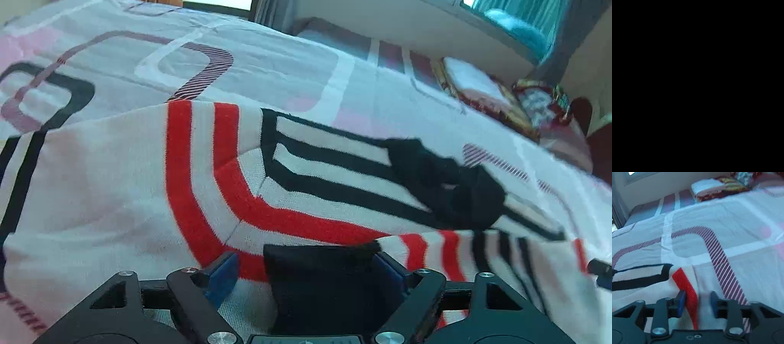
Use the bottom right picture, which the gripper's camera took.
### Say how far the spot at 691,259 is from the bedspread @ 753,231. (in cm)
13.6 cm

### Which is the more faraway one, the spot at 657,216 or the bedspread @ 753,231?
the spot at 657,216

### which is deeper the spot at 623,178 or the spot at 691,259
the spot at 623,178

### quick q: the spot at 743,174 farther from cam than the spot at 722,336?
yes

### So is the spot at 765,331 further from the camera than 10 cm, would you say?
no

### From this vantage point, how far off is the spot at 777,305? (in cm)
13.0 cm

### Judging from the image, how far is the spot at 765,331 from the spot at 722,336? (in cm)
2.3 cm

